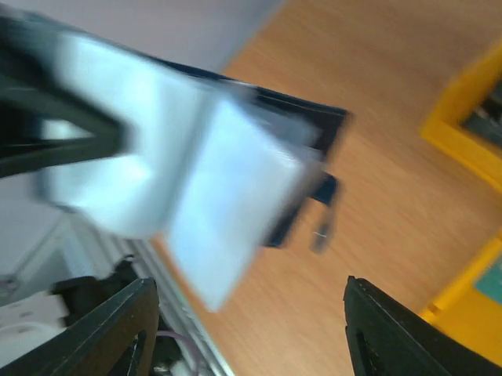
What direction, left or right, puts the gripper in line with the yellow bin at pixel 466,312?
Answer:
For the yellow bin at pixel 466,312, it's right.
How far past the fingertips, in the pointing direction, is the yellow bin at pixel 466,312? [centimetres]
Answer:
16.5 centimetres or so.
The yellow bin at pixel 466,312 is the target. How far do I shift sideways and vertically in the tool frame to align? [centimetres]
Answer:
Move the gripper 23.0 centimetres right and 19.2 centimetres down.
